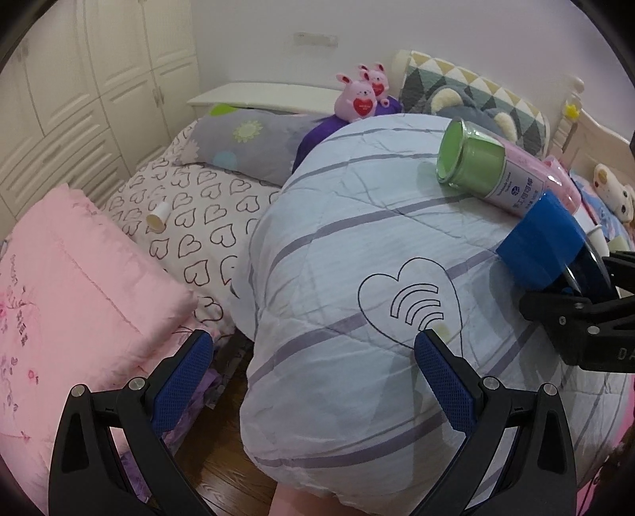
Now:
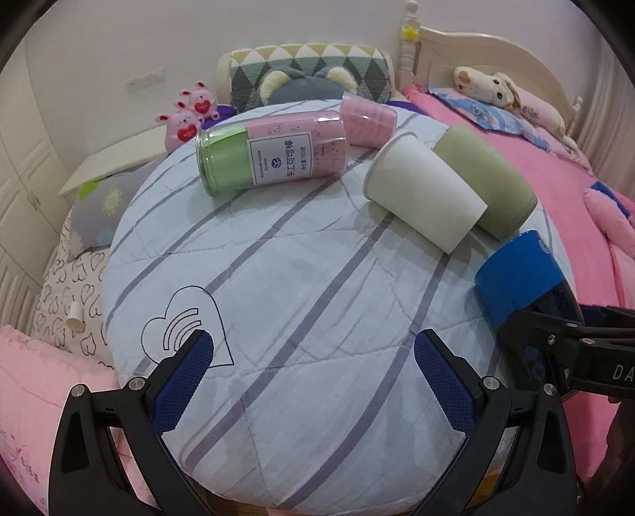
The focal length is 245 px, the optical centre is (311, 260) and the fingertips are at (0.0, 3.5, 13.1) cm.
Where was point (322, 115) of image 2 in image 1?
[550, 171]
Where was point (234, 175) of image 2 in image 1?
[478, 178]
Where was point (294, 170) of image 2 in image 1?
[520, 205]
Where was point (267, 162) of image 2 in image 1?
[510, 186]
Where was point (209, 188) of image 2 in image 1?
[453, 176]
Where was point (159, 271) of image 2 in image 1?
[388, 225]
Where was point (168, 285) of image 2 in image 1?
[401, 246]
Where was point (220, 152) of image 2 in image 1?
[478, 151]
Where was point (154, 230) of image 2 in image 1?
[378, 180]
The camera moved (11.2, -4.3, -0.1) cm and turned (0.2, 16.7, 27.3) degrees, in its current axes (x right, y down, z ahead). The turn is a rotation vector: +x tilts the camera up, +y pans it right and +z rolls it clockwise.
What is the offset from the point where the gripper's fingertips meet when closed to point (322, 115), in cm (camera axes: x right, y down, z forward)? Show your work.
Same point in image 1: (550, 171)
Lens distortion: too large to triangulate
Depth by eye: about 19.7 cm
Right of the camera: about 0.9 cm
Down from the camera: about -13.4 cm
From the fingertips = (right, down, depth) - fingertips = (0.9, -13.4, 19.7) - (0.0, 3.5, 13.1) = (0.9, -16.9, 6.6) cm
If I closed now, would that point be between the fingertips? no
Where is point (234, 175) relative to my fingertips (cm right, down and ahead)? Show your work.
Same point in image 1: (478, 178)
Lens distortion: too large to triangulate
Depth by eye: about 19.4 cm
Right of the camera: about -6.6 cm
Down from the camera: about -7.3 cm
From the fingertips = (right, down, depth) - fingertips = (-6.6, -7.3, 19.4) - (0.0, 3.5, 13.1) = (-6.6, -10.8, 6.3) cm
If I closed now, would that point be between the fingertips? no
